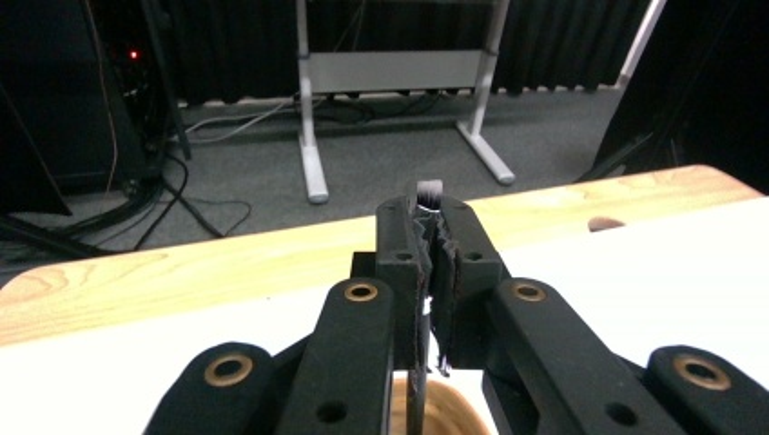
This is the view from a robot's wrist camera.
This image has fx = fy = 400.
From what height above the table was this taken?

Around 9.4in.

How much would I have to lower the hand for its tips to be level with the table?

Around 6.3in.

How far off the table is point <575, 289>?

Around 0.0in.

